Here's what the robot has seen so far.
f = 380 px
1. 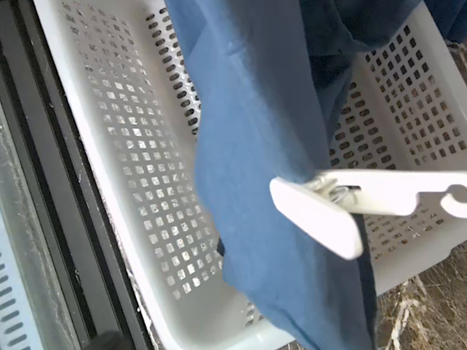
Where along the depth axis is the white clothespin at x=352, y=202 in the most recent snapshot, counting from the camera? about 11.8 cm
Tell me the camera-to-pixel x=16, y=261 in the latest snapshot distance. about 42.1 cm
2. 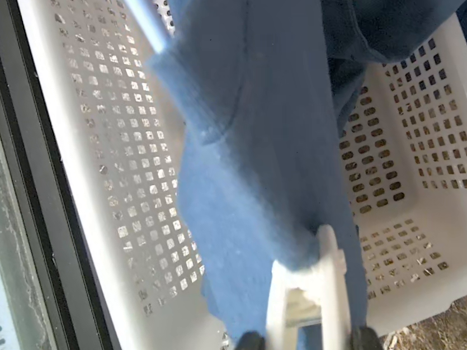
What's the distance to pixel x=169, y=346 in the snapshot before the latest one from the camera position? about 27.4 cm
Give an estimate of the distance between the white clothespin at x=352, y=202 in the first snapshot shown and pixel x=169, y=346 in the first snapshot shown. about 19.9 cm
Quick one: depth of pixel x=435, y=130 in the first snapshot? about 28.1 cm
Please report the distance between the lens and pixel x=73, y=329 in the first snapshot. about 40.6 cm
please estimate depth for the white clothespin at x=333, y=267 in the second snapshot about 9.7 cm
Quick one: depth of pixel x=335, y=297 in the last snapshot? about 9.1 cm
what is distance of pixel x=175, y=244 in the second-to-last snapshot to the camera about 31.2 cm
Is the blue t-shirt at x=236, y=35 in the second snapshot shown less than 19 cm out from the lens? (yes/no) yes
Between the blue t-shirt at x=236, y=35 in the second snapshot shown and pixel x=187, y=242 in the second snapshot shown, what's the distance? about 26.4 cm
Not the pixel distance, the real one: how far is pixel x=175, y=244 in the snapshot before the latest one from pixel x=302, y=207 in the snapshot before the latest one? about 20.6 cm
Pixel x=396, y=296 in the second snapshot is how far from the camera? about 22.7 cm
